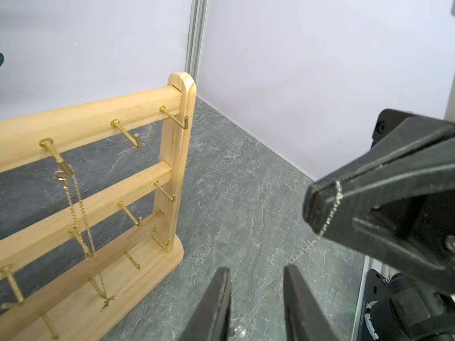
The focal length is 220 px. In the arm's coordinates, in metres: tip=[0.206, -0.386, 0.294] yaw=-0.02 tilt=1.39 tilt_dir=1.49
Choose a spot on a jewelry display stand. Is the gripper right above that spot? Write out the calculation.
Jewelry display stand: pixel (56, 319)
Going straight down, the gripper lands: below the image
Error right in the image ≈ -0.165 m
Error up in the image ≈ 0.049 m
Image right, in the arm's axes = (cos(yaw), sin(yaw)) = (cos(-0.02), sin(-0.02)) = (1.000, -0.020)
Image up, in the arm's axes = (-sin(yaw), cos(yaw)) = (0.020, 1.000)
Move = error right · image right + error up · image up = -0.165 · (1.000, -0.020) + 0.049 · (0.020, 1.000) = (-0.164, 0.052) m
New position = tip + move = (0.206, -0.386) + (-0.164, 0.052) = (0.042, -0.334) m
Distance to move = √((-0.164)² + 0.052²) = 0.172 m
Lined up (within 0.02 m)? 0.172 ≥ 0.02, so no
